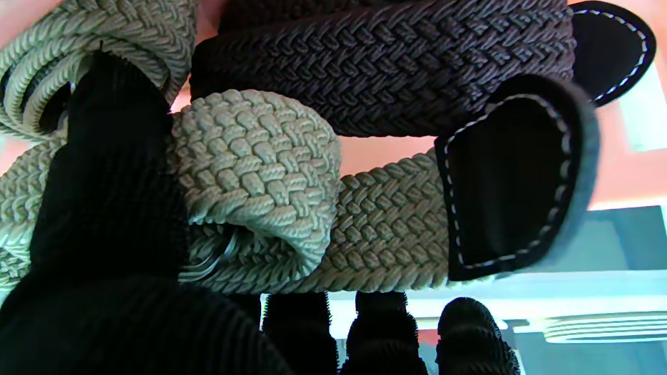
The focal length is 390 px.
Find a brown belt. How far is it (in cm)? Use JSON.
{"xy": [394, 45], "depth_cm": 9.6}
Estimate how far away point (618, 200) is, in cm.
11.4
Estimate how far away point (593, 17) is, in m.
0.115
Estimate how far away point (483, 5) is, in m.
0.090
